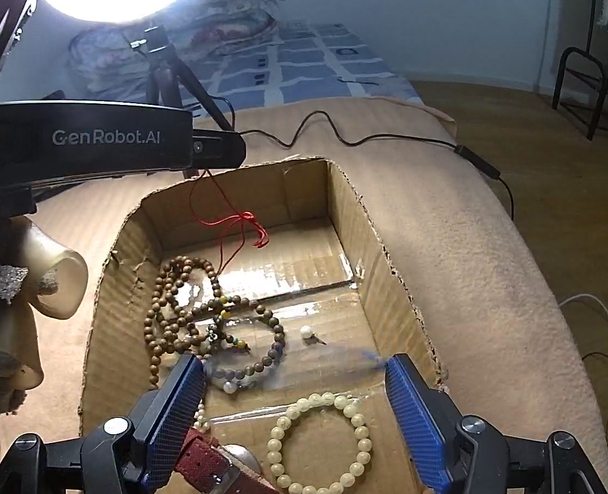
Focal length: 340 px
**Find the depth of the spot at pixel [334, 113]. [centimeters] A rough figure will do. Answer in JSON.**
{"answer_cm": 46}

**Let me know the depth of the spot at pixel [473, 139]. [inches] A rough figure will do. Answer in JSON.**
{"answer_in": 41}

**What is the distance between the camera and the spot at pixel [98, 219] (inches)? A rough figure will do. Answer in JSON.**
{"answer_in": 14}

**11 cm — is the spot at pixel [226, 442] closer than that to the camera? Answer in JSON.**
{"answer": false}

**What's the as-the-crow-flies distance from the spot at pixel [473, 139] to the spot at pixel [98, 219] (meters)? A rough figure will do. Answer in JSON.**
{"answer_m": 1.16}

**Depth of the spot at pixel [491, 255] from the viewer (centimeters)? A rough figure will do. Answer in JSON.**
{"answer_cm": 26}

